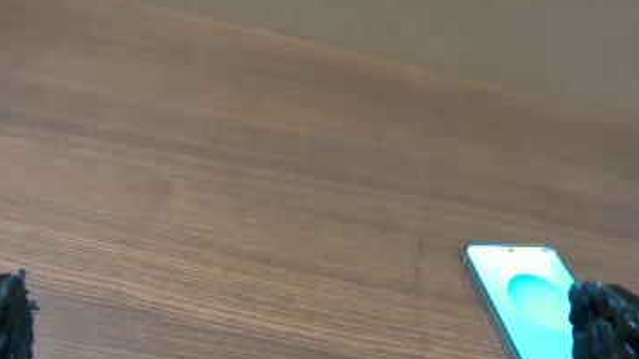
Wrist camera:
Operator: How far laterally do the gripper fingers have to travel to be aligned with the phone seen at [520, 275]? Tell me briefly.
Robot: Roughly 5.1 inches right for the phone seen at [520, 275].
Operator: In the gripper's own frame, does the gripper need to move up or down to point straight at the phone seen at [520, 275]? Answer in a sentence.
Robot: To aim directly at the phone seen at [520, 275], the end effector must shift, in its own frame, down.
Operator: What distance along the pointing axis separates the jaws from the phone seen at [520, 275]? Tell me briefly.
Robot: Looks like 8.4 inches.
